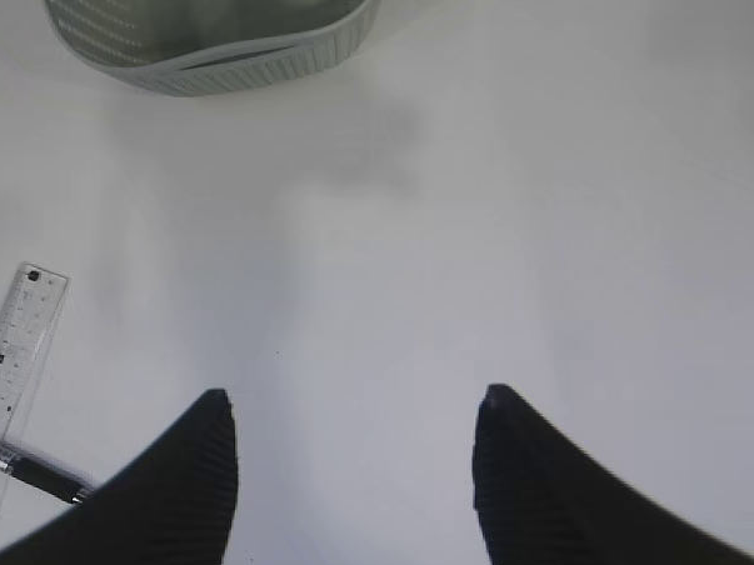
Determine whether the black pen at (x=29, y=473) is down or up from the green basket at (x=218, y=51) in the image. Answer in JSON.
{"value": "down"}

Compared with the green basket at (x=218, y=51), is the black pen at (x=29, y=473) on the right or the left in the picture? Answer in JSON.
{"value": "left"}

